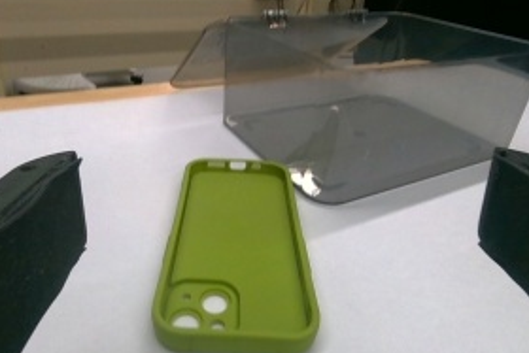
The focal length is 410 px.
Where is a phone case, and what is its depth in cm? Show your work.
Pixel: (235, 259)
Edges: (165, 254), (306, 259)
Apparent size = √((306 - 165)² + (259 - 254)²) = 141 px
Real size ≈ 7.6 cm
Distance = focal length · real size / apparent size = 410 · 7.6 / 141 = 22.1 cm
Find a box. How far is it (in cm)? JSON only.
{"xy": [380, 102], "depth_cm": 26.0}
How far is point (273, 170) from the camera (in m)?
0.307
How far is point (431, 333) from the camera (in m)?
0.197
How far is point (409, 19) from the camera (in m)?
0.448
